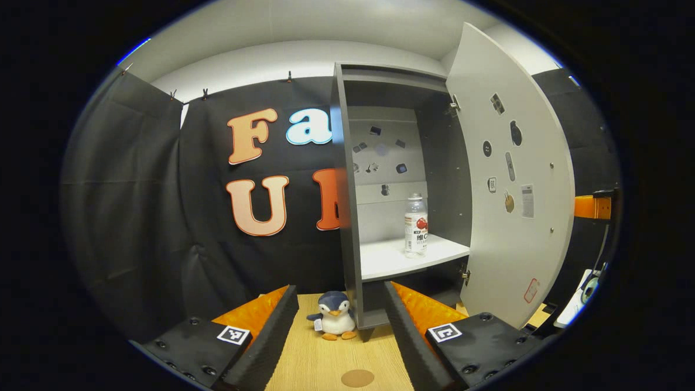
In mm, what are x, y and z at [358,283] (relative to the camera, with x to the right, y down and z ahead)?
(27, 228, 388)

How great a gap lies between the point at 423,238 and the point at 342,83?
0.51 metres

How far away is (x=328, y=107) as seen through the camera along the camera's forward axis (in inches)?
36.25

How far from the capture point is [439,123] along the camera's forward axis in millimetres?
587

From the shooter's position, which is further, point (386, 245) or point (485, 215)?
point (386, 245)

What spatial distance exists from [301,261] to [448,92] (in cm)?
101.4

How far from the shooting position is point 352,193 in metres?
0.39

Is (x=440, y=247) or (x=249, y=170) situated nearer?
(x=440, y=247)

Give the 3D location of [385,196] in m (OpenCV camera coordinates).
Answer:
(0.143, 0.006, 0.693)

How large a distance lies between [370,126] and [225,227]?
0.88m

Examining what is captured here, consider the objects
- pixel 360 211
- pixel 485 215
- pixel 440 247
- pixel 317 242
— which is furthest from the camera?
pixel 317 242

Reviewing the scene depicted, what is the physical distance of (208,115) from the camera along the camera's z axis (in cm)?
75.5

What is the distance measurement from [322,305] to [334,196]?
521mm

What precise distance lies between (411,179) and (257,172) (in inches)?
27.38

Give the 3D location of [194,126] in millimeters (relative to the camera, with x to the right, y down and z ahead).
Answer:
(-854, -455, 722)

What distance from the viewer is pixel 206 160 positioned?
756mm

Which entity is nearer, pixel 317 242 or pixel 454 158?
pixel 454 158

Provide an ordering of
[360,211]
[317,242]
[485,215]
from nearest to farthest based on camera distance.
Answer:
1. [485,215]
2. [360,211]
3. [317,242]

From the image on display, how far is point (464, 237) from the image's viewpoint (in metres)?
0.50

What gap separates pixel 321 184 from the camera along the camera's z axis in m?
0.83

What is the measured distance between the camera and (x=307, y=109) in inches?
35.32

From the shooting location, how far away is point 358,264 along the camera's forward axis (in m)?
0.40

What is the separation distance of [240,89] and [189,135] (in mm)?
431
